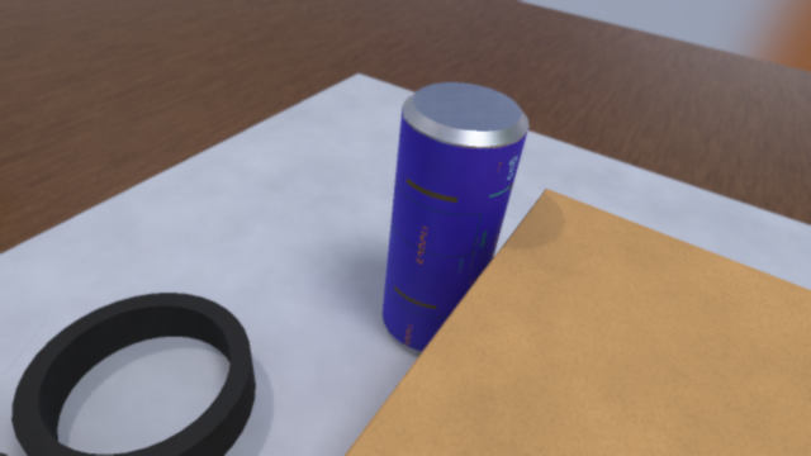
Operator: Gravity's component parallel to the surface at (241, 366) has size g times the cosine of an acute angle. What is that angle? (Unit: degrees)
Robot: 90°
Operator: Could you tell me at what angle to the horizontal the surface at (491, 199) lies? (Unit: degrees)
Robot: 90°
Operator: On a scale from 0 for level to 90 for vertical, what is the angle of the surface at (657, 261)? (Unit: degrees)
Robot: 0°
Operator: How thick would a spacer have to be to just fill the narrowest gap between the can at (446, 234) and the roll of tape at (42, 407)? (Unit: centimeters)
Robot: 7.2 centimetres
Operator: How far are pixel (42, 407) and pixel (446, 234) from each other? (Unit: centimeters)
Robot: 18.3 centimetres
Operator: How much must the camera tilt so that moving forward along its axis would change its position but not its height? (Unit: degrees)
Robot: 39°
